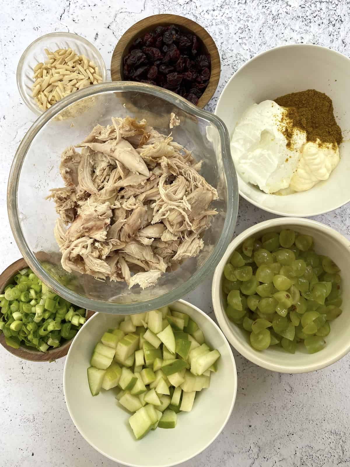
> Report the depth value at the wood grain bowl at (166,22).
Approximately 19.0 in.
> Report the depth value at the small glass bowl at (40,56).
Approximately 20.6 in.
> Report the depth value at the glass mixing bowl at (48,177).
Approximately 17.2 in.
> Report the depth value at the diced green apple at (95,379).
Approximately 19.0 in.
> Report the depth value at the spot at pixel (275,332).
Approximately 19.1 in.
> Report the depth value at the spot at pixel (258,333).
Approximately 18.6 in.
